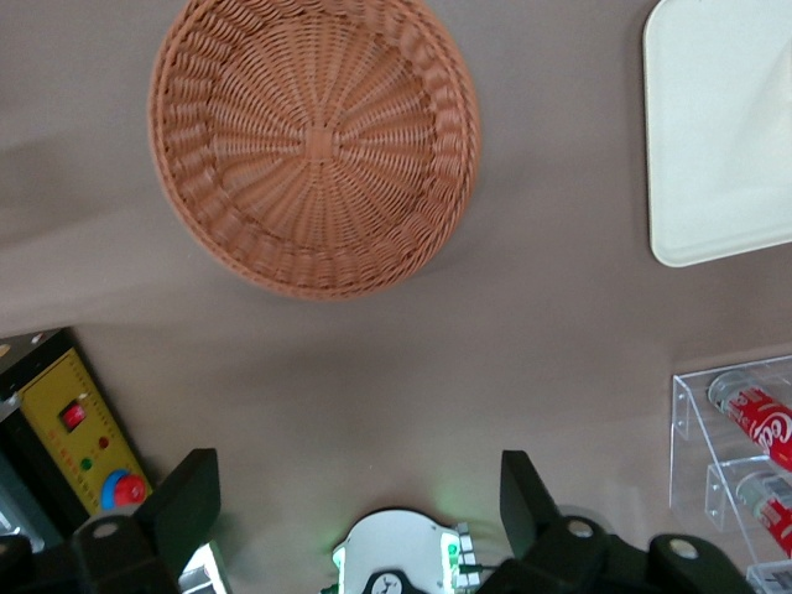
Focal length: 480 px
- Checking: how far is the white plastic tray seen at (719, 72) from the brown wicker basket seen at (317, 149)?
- 15.2 in.
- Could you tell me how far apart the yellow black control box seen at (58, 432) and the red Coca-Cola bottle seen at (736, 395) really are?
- 29.9 in.
